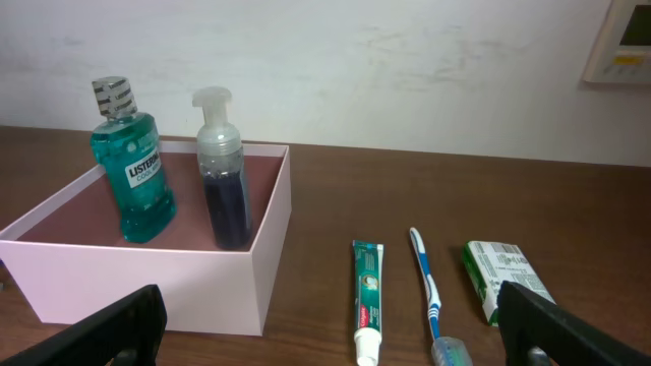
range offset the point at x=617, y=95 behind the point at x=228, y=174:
20.7 cm.
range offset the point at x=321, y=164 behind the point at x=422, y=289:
24.0 cm.
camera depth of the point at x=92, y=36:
59.1 cm.
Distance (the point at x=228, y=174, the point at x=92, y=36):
49.4 cm.
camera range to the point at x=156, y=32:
57.3 cm.
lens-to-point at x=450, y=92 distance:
56.0 cm.
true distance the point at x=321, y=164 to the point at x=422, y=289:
29.3 cm.
